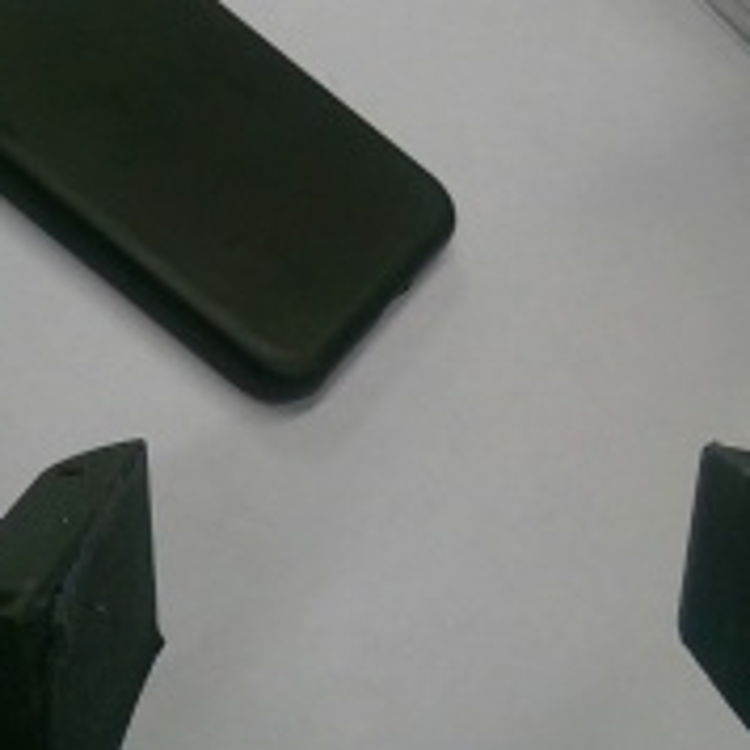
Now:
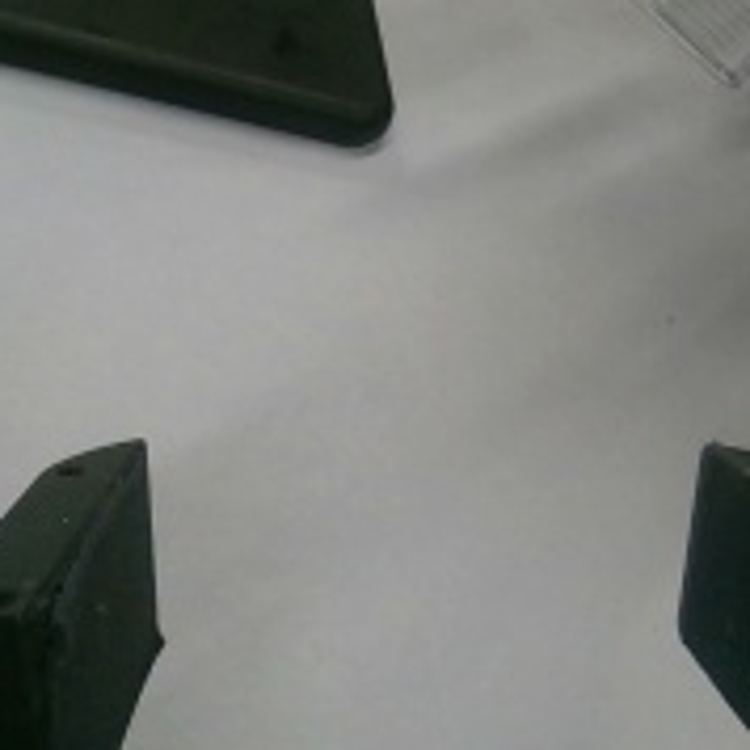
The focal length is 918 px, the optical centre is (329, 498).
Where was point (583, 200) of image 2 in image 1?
[671, 251]
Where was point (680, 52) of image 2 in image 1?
out of view
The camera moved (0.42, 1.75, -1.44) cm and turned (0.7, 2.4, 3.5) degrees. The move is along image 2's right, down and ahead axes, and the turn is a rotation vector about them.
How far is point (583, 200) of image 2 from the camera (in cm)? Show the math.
Same point in image 1: (671, 251)
Lens distortion: small
Without the rotation = (671, 251) rotated by (-0.7, -2.4, -3.5) degrees = (612, 248)
Parallax in y = 248 − 200 = 48 px
Pixels from centre = 248 − 498 = -250 px
Depth = (focal length × move down − pixels from centre × move ahead) ÷ parallax = (918 × 1.75 − (-250) × (-1.44)) ÷ 48 = (1606.5 − 360) ÷ 48 = 1246.5 ÷ 48 = 26.0 cm
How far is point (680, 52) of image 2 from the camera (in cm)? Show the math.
Same point in image 1: out of view, so can't triangulate
Depth ≈ 32.8 cm
